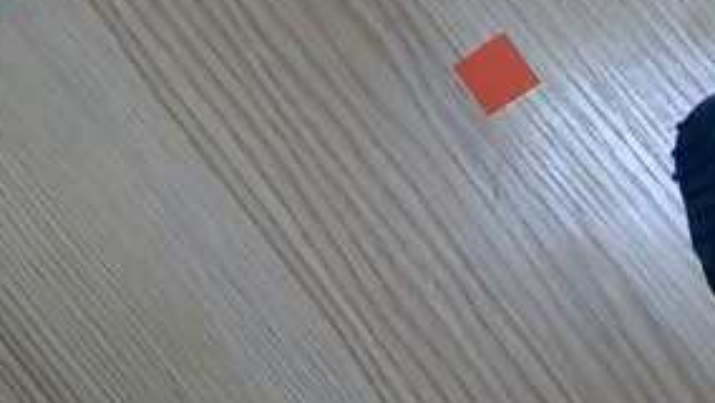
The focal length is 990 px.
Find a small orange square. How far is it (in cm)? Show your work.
Position in the image: (497, 71)
Edges: (477, 48), (514, 99)
Span in pixels = √((514 − 477)² + (99 − 48)²) = 63 px
Real span ≈ 1.9 cm
Distance from the camera = focal length × real span ÷ span in pixels = 990 × 1.9 ÷ 63 = 29.9 cm
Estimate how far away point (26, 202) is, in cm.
27.8
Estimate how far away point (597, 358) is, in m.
0.292
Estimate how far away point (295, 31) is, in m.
0.299
